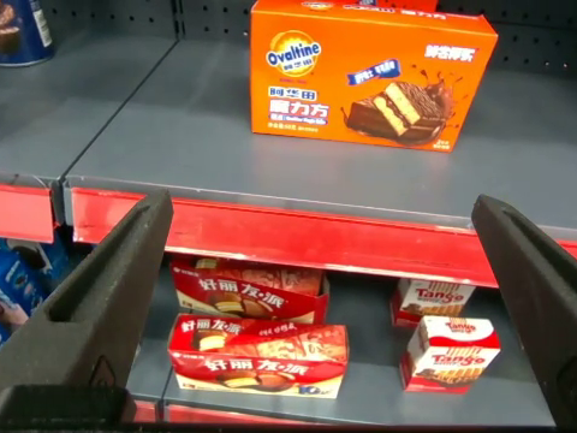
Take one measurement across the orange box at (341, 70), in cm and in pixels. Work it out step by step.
True size ≈ 17.5 cm
Endpoints: (251, 61), (477, 85)
Size in the image = √((477 - 251)² + (85 - 61)²) = 227 px
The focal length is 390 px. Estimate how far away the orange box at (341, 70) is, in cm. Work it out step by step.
Depth = focal length · true size / size in the image = 390 · 17.5 / 227 = 30.1 cm
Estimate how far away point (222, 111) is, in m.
0.38
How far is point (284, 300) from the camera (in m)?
0.59
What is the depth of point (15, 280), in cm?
58.3
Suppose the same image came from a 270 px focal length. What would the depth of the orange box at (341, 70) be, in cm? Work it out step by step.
Depth = focal length · true size / size in the image = 270 · 17.5 / 227 = 20.8 cm
